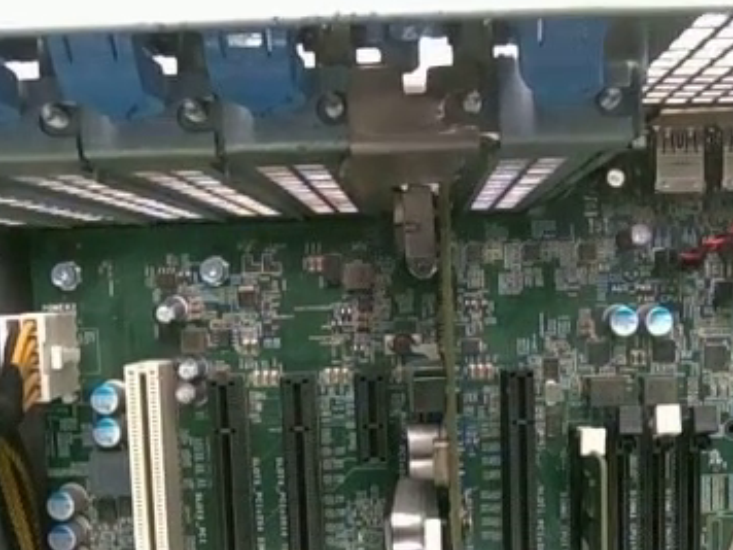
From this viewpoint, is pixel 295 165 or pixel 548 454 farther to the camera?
pixel 548 454

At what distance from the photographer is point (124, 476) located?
22.9 cm

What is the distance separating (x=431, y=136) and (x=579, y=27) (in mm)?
26

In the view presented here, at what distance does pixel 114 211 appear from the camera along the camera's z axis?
196mm

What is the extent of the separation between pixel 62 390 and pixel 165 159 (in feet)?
0.39

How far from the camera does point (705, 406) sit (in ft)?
0.69

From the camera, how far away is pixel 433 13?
0.266ft

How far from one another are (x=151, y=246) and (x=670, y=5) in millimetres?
181

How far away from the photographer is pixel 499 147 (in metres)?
0.12

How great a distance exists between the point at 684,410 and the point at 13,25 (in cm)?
18.7

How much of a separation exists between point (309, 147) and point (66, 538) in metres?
0.16

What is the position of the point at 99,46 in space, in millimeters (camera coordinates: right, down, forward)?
(-34, -29, 110)

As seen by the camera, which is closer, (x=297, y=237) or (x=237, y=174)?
(x=237, y=174)

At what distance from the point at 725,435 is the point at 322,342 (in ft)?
0.39

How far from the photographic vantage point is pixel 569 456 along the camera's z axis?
0.23 metres

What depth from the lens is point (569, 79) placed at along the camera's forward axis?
0.11 meters

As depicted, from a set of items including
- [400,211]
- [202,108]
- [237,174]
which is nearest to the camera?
[202,108]

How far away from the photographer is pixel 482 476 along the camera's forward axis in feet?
0.74

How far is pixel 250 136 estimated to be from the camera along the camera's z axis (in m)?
0.12

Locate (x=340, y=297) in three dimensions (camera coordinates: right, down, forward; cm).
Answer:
(-0.7, 0.7, 23.1)

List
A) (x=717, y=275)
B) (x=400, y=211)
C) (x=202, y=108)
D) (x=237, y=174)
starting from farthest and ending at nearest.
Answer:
1. (x=717, y=275)
2. (x=400, y=211)
3. (x=237, y=174)
4. (x=202, y=108)

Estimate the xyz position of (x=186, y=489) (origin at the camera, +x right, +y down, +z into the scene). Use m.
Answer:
(-0.051, 0.061, 0.232)

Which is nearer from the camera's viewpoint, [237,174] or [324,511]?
[237,174]
